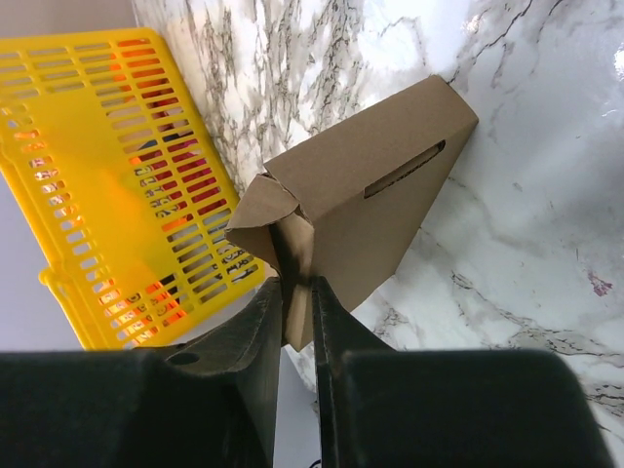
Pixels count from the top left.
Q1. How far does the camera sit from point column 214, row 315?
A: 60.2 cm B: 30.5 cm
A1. A

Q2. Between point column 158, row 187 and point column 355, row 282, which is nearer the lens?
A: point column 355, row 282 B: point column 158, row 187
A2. A

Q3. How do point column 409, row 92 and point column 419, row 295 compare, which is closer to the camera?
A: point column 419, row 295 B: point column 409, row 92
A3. B

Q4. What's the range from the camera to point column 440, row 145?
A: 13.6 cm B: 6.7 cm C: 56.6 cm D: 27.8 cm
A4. A

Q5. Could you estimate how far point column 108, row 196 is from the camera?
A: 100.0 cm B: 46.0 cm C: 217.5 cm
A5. B

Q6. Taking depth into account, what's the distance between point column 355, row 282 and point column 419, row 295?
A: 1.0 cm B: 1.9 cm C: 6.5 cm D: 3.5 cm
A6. C

